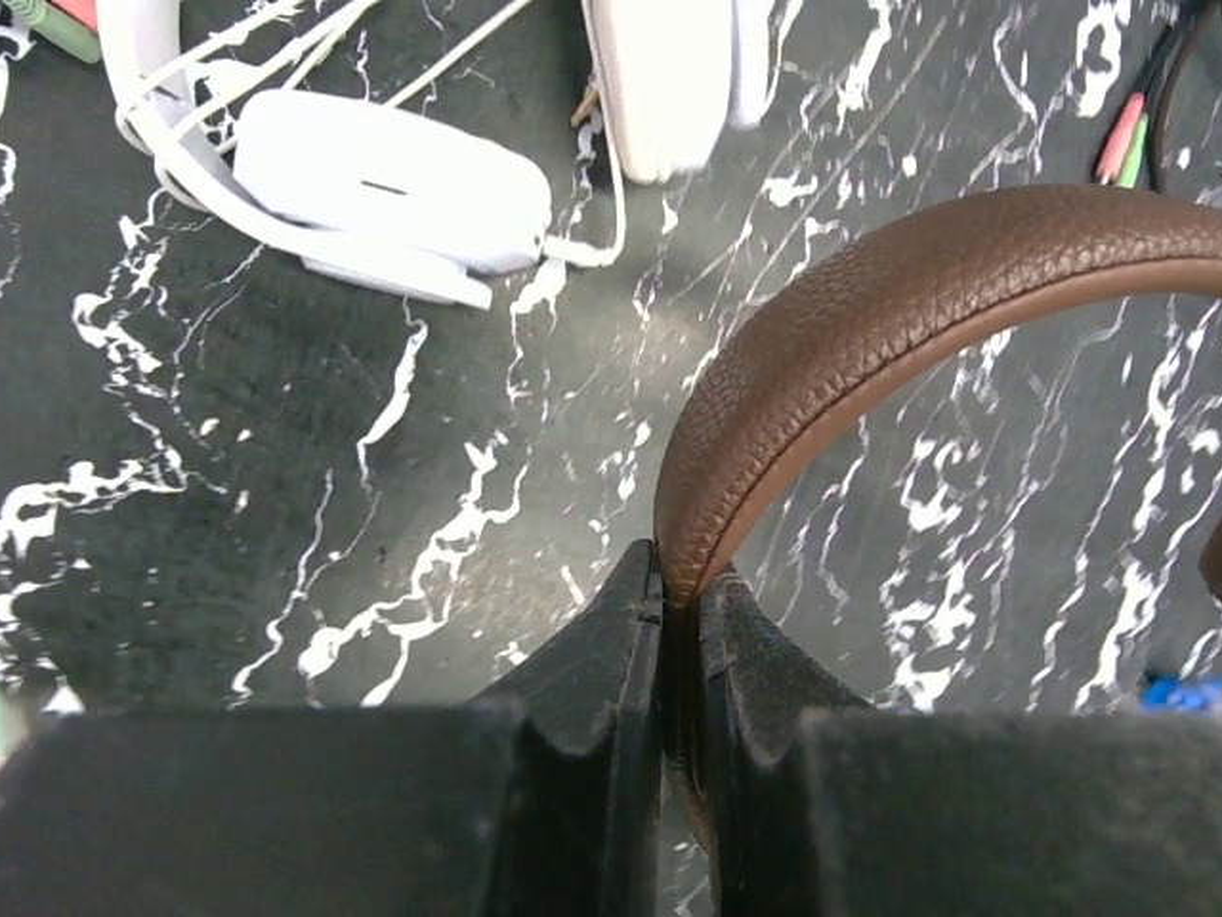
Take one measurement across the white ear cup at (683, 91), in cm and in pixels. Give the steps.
True size ≈ 3.7 cm
Edges: (606, 91), (730, 91)
Size in pixels = 730 − 606 = 124 px
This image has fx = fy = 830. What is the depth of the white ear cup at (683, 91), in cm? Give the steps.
Distance = focal length × true size / size in pixels = 830 × 3.7 / 124 = 24.8 cm
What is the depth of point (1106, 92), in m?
0.35
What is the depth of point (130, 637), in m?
0.29
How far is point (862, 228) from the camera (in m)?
0.33
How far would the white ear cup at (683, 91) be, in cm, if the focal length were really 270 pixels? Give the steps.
Distance = focal length × true size / size in pixels = 270 × 3.7 / 124 = 8.1 cm
